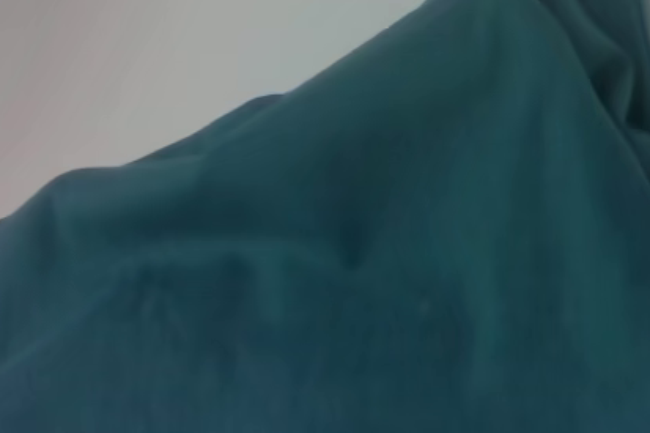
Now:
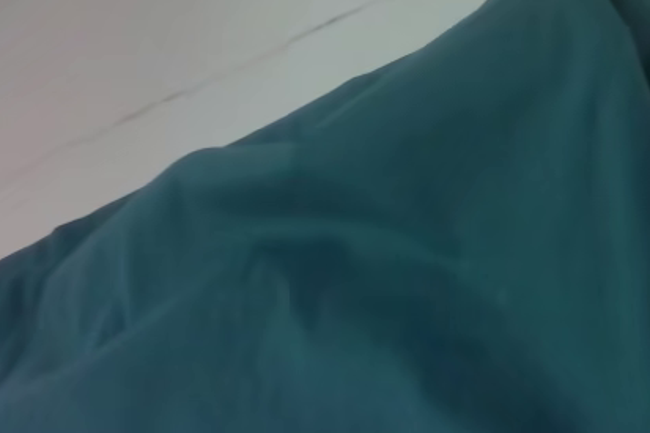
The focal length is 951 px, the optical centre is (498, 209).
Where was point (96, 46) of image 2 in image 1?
out of view
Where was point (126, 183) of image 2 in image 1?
out of view
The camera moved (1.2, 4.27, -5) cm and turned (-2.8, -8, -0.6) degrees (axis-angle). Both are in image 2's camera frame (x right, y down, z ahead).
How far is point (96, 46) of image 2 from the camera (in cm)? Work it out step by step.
In image 1: out of view, so can't triangulate
Estimated depth ≈ 61.5 cm
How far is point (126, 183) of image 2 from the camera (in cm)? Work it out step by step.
In image 1: out of view, so can't triangulate
Estimated depth ≈ 49.1 cm
